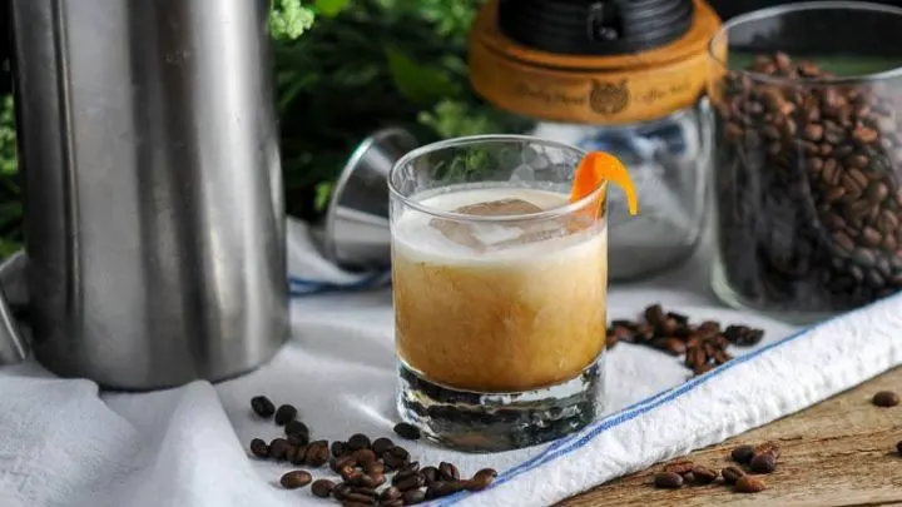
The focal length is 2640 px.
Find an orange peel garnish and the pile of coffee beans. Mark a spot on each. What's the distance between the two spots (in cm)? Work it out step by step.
Orange peel garnish: pixel (599, 175), depth: about 92.6 cm
Pile of coffee beans: pixel (358, 463), depth: about 93.1 cm
Offset in the image plane: about 13.2 cm
Depth offset = 93.1 - 92.6 = 0.5 cm
Straight-line distance = sqrt(offset in the image plane^2 + depth offset^2) = sqrt(13.2^2 + 0.5^2) = 13.2 cm
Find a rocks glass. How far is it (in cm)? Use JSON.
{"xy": [496, 291], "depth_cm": 91.4}
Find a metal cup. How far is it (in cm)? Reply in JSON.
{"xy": [365, 203], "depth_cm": 107.5}
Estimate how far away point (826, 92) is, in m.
1.01
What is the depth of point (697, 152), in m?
1.10
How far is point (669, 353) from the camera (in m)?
1.01
